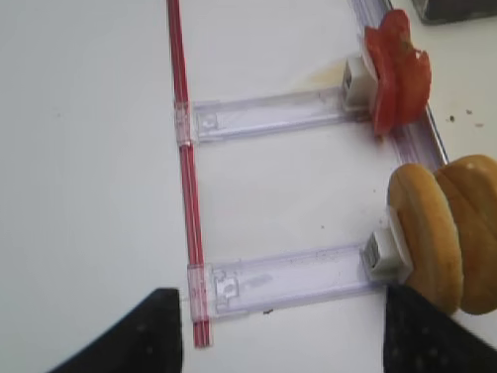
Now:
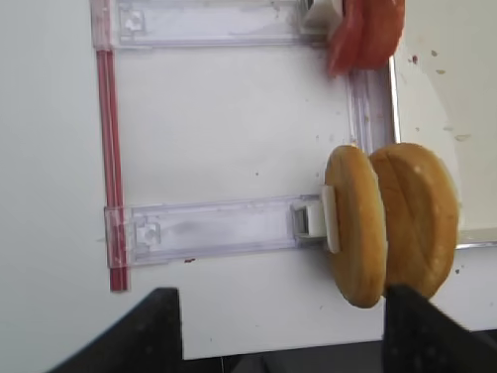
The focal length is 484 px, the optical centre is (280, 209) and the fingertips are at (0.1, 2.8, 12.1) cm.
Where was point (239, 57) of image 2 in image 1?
[295, 136]
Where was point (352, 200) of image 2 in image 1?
[414, 200]
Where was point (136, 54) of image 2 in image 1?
[211, 145]
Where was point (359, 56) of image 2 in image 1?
[399, 111]
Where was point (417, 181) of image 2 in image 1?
[473, 175]
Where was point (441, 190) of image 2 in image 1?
out of view
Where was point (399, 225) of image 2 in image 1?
[467, 225]
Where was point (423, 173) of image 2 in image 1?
[476, 166]
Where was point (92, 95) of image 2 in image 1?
[176, 179]
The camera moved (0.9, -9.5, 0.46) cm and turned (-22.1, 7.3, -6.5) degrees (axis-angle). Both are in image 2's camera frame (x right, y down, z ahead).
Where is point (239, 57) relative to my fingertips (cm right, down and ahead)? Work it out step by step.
Same point in image 1: (295, 136)
Lens distortion: small
With the camera's turn undone = (295, 136) rotated by (22.1, -7.3, 6.5) degrees = (251, -80)
Shift in y = -80 - 57 = -137 px
Pixels from centre = -80 - 209 = -289 px
Depth = (focal length * move down - pixels from centre * move ahead) / shift = (484 * (-9.5) - (-289) * 0.46) / (-137) = (-4598 - (-132.94)) / (-137) = -4465.06 / (-137) = 32.6 cm
Right of the camera = (x - centre x) * depth / focal length = (239 - 280) * 32.6 / 484 = -2.8 cm
Down from the camera = (y - centre y) * depth / focal length = (57 - 209) * 32.6 / 484 = -10.2 cm
From the fingertips = (right, down, depth) - fingertips = (-2.8, -10.2, 32.6) - (0.1, 2.8, 12.1) = (-2.9, -13.0, 20.5) cm
Is that point where the fingertips would close? no
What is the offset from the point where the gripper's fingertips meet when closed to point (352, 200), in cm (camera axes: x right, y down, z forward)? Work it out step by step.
Same point in image 1: (414, 200)
Lens distortion: small
With the camera's turn undone = (414, 200) rotated by (22.1, -7.3, 6.5) degrees = (368, 18)
Shift in y = 18 - 200 = -182 px
Pixels from centre = 18 - 209 = -191 px
Depth = (focal length * move down - pixels from centre * move ahead) / shift = (484 * (-9.5) - (-191) * 0.46) / (-182) = (-4598 - (-87.86)) / (-182) = -4510.14 / (-182) = 24.8 cm
Right of the camera = (x - centre x) * depth / focal length = (352 - 280) * 24.8 / 484 = 3.7 cm
Down from the camera = (y - centre y) * depth / focal length = (200 - 209) * 24.8 / 484 = -0.5 cm
From the fingertips = (right, down, depth) - fingertips = (3.7, -0.5, 24.8) - (0.1, 2.8, 12.1) = (3.6, -3.3, 12.7) cm
Is that point where the fingertips would close? no
